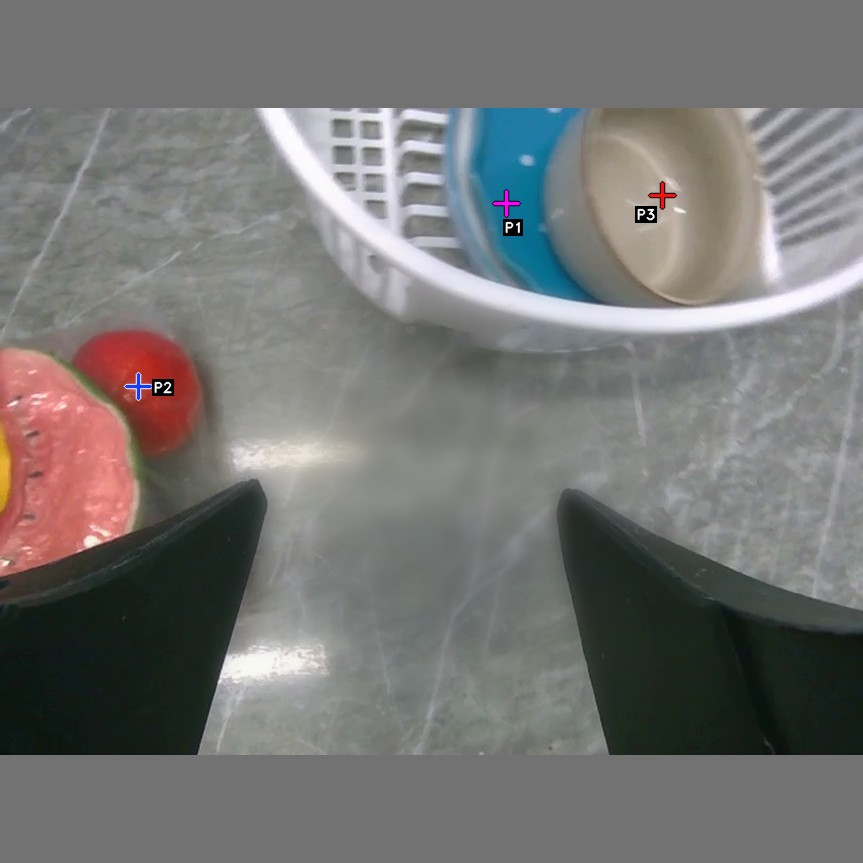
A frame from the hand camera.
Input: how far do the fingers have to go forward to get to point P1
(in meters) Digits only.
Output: 0.236
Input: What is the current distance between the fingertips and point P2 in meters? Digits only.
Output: 0.228
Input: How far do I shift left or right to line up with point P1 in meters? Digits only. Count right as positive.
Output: 0.050
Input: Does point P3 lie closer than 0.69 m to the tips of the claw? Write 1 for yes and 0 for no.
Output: 1
